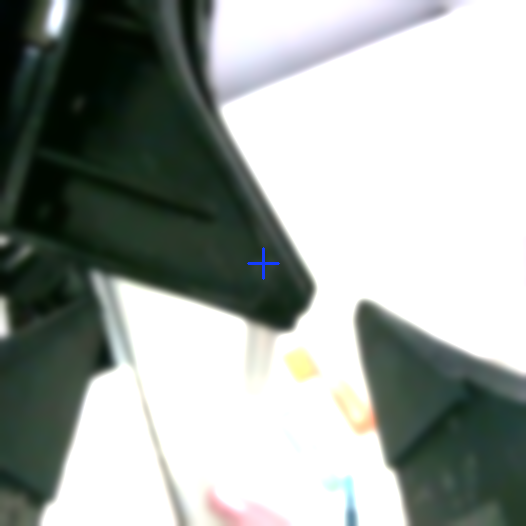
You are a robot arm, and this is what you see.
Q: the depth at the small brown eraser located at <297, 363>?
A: around 44.0 centimeters
